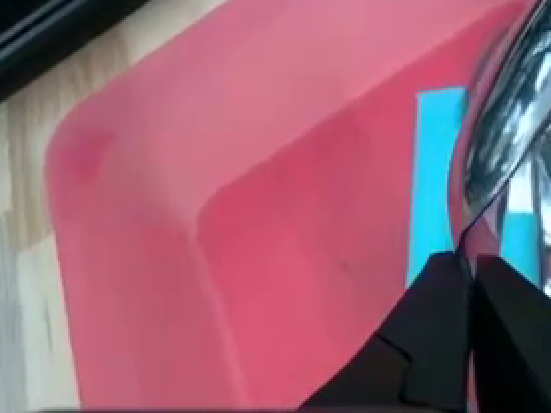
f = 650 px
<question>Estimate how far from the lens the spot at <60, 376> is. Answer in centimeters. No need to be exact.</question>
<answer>29 centimeters.</answer>
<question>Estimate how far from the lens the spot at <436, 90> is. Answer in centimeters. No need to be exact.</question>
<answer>23 centimeters.</answer>
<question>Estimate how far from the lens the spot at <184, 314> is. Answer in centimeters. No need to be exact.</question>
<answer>24 centimeters.</answer>
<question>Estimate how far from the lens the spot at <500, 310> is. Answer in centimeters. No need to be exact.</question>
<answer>8 centimeters.</answer>
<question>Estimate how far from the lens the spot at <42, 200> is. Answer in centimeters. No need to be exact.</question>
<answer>34 centimeters.</answer>
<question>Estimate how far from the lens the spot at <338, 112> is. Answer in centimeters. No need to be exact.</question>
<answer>26 centimeters.</answer>
